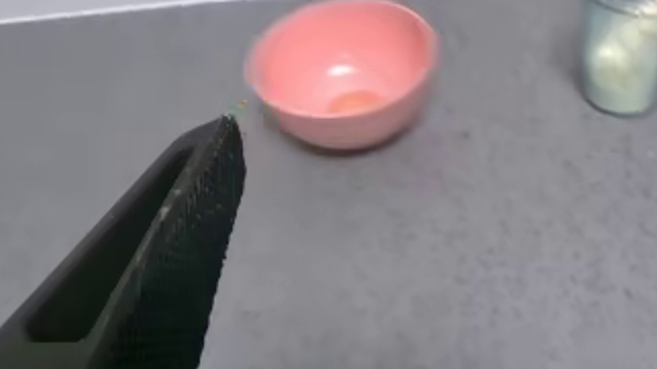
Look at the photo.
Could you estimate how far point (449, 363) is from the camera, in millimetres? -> 419
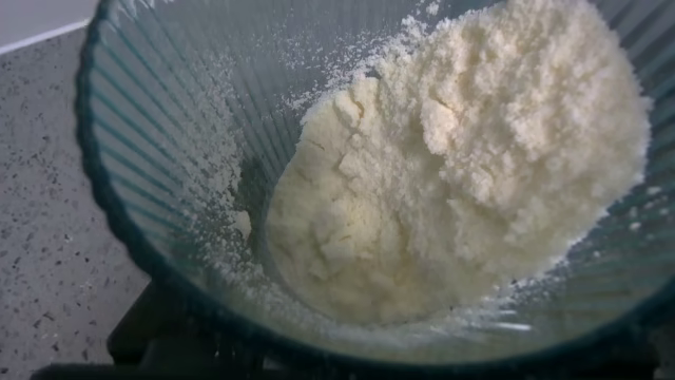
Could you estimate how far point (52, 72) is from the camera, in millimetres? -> 205
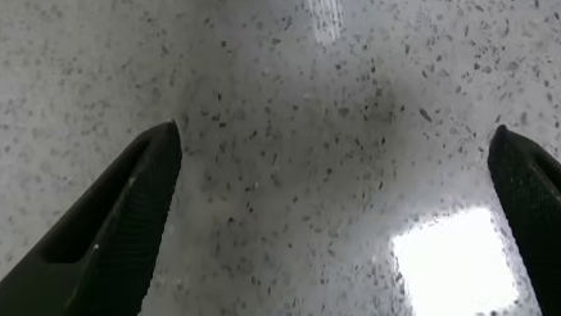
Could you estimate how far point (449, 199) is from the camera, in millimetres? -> 192
